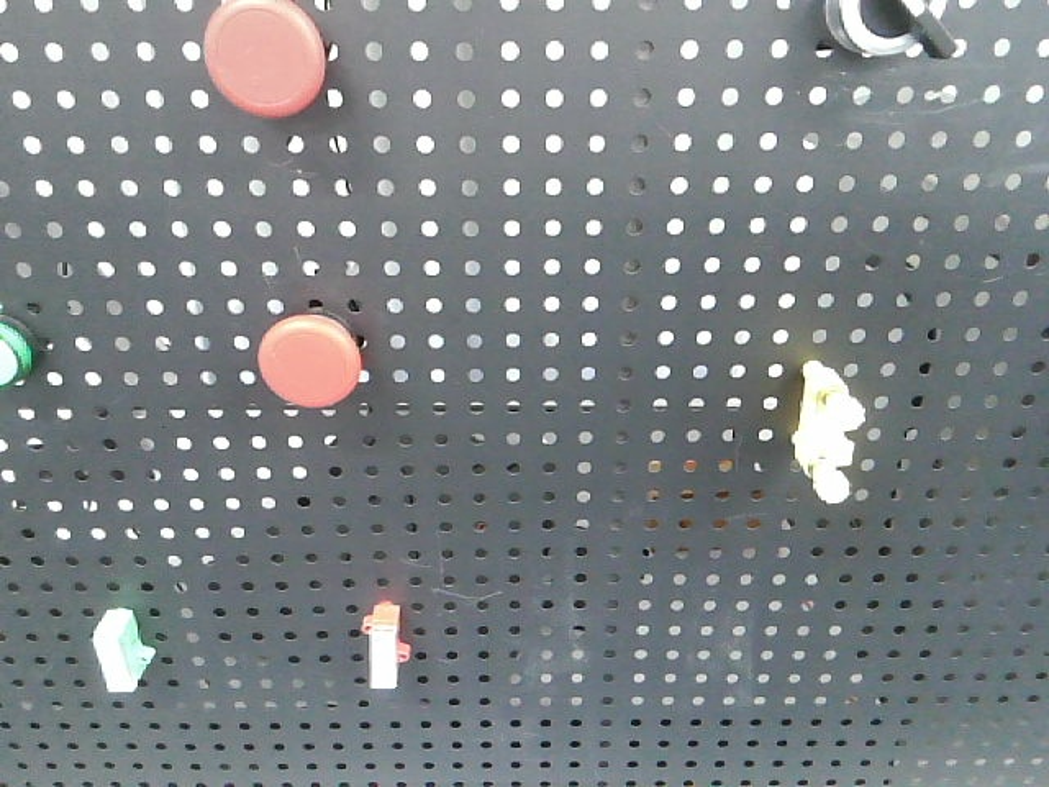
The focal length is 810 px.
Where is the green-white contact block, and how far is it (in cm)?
(120, 650), 38.1 cm
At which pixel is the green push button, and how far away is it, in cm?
(17, 351), 31.6 cm
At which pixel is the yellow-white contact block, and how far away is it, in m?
(830, 412), 0.309 m
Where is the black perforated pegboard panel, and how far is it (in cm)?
(394, 392), 34.2 cm
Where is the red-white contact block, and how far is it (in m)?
(387, 650), 0.383 m
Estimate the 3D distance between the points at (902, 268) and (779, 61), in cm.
9.7
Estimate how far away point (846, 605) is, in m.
0.395
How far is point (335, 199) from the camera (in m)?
0.305
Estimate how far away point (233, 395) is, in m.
0.341
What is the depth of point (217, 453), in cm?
35.3
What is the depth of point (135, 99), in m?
0.290
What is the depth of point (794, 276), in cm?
32.3
